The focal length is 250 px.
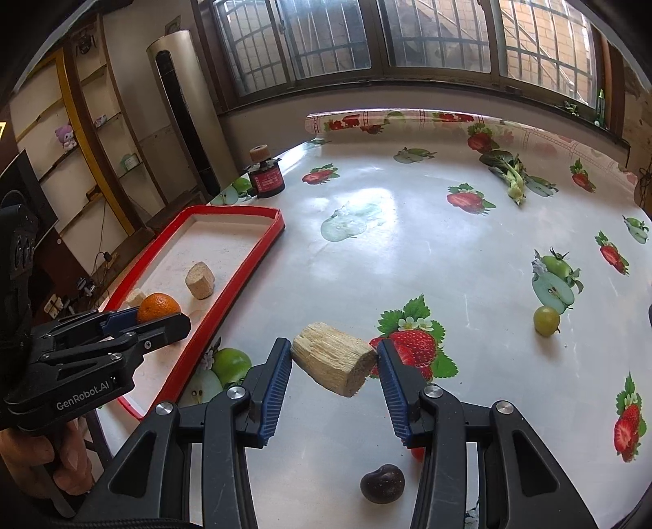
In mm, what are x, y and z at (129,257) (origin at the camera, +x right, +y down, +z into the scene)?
(-1427, -158, 1328)

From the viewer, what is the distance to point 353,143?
0.55m

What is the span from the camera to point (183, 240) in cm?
36.4

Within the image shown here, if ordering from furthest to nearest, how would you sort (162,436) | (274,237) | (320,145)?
1. (320,145)
2. (274,237)
3. (162,436)

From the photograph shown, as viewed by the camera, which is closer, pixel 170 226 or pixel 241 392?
pixel 241 392

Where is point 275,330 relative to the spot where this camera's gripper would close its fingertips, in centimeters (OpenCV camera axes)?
(-5.5, 1.1, 9.9)

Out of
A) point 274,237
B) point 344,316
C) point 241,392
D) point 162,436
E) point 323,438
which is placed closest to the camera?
point 162,436

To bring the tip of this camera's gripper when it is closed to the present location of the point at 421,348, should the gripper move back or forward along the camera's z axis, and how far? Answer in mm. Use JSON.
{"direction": "forward", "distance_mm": 60}

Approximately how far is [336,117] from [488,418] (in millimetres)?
596

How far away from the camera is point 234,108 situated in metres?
1.55

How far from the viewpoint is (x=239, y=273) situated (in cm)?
25.3

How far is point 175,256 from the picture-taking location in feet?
1.11

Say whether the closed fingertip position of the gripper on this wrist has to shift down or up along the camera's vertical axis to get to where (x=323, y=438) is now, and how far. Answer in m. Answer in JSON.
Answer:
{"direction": "down", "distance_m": 0.078}

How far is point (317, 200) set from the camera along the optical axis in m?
0.38

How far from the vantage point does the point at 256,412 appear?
0.231 ft

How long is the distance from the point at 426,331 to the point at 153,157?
232.9cm

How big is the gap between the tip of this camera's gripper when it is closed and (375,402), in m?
0.07

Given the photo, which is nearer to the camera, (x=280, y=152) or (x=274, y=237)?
(x=274, y=237)

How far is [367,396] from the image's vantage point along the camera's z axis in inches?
6.77

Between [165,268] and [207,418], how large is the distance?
0.35 meters

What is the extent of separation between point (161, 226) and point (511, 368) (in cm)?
166.6

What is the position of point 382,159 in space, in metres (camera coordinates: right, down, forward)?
(0.099, -0.242, 0.454)

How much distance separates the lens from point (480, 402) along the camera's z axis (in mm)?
147

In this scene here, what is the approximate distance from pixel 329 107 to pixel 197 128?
3.262 feet

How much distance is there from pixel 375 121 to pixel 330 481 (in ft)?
1.92

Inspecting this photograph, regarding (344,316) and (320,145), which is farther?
(320,145)

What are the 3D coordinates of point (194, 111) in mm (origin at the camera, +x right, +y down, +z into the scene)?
(-1012, -1237, 1320)
